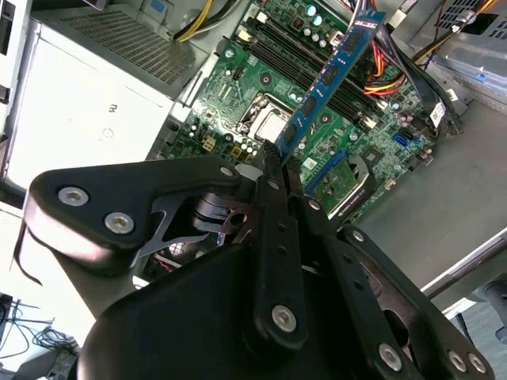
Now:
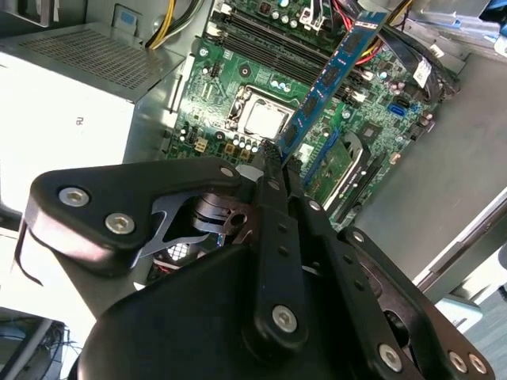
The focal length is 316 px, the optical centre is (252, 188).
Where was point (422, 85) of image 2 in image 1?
[436, 124]
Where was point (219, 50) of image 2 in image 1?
[244, 54]
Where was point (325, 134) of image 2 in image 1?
[331, 153]
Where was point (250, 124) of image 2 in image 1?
[261, 131]
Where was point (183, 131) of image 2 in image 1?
[193, 127]
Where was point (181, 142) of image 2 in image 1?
[188, 138]
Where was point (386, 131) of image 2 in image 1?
[387, 158]
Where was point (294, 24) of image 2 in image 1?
[323, 44]
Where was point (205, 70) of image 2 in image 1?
[228, 72]
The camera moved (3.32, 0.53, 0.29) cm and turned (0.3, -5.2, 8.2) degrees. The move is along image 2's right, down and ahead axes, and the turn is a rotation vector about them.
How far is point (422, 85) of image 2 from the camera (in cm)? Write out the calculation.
Match in image 1: (436, 124)
Lens distortion: small
Without the rotation = (436, 124) rotated by (-0.3, 5.2, -8.2) degrees = (464, 93)
Disparity in x = 464 − 422 = 42 px
Pixels from centre = 464 − 252 = 212 px
Depth = (focal length × move right − pixels from centre × move ahead) ÷ disparity = (316 × 3.32 − 212 × 0.29) ÷ 42 = (1049.12 − 61.48) ÷ 42 = 987.64 ÷ 42 = 23.5 cm
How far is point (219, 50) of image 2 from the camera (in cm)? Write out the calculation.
Match in image 1: (244, 54)
Lens distortion: small
Without the rotation = (244, 54) rotated by (-0.3, 5.2, -8.2) degrees = (254, 57)
Disparity in x = 254 − 219 = 35 px
Pixels from centre = 254 − 252 = 2 px
Depth = (focal length × move right − pixels from centre × move ahead) ÷ disparity = (316 × 3.32 − 2 × 0.29) ÷ 35 = (1049.12 − 0.58) ÷ 35 = 1048.54 ÷ 35 = 30.0 cm
